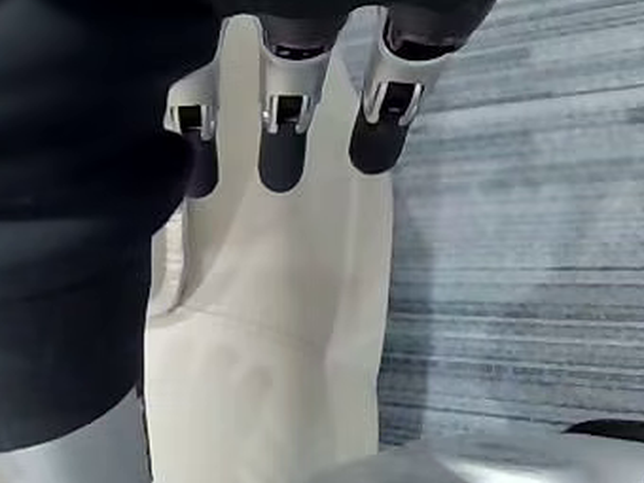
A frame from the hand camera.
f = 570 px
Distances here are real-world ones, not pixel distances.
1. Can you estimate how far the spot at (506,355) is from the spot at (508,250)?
roughly 113 millimetres
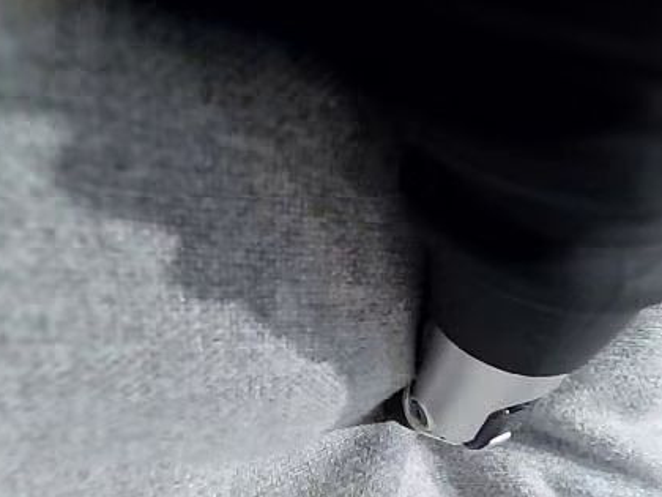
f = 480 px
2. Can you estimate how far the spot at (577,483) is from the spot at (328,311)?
roughly 68 millimetres
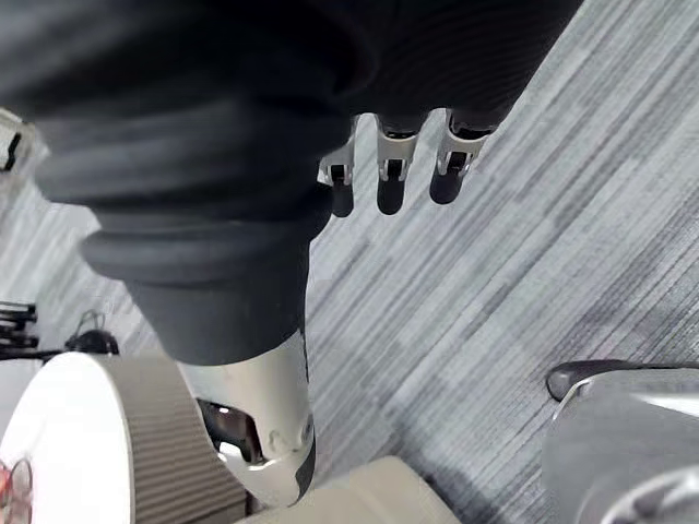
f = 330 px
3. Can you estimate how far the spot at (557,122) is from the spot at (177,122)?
roughly 735 millimetres
